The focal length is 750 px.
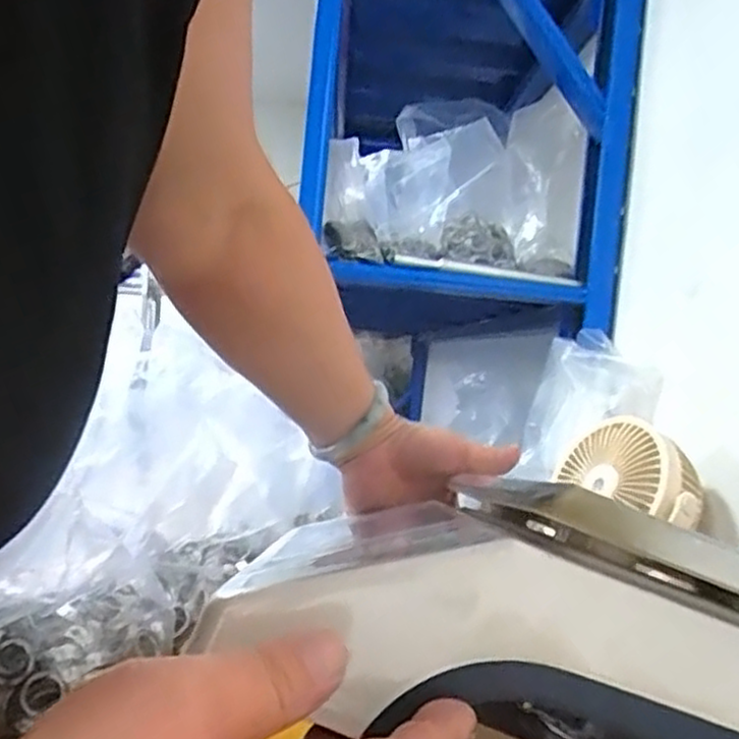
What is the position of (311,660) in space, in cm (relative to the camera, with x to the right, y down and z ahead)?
(-1.5, 7.6, 19.5)

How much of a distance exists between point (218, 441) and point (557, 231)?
25.31 inches

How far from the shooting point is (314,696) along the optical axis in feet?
0.625

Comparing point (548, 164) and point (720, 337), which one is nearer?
point (720, 337)

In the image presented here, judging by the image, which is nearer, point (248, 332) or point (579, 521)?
point (579, 521)

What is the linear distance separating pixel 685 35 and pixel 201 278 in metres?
0.656

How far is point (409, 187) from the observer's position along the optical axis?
3.489 feet

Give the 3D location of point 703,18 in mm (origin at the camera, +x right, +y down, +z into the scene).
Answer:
(333, -349, 744)

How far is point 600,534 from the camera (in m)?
0.238

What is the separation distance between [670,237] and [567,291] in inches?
7.50

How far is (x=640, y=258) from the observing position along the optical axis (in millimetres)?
863

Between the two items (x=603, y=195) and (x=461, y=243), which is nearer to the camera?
(x=603, y=195)

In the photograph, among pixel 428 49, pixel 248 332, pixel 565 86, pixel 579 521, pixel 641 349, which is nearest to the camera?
pixel 579 521

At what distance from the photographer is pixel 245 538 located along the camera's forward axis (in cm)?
57.1

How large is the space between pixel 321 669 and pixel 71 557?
0.236 m

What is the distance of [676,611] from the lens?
237 mm

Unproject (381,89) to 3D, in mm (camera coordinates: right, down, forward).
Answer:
(22, -536, 1427)

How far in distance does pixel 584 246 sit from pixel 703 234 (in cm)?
27.8

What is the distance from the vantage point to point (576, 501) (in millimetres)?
240

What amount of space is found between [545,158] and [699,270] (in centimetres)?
42.8

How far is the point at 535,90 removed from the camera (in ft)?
4.736

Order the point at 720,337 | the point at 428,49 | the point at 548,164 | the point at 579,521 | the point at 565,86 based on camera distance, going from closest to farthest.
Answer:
the point at 579,521, the point at 720,337, the point at 565,86, the point at 548,164, the point at 428,49

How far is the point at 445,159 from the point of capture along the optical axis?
1.015m
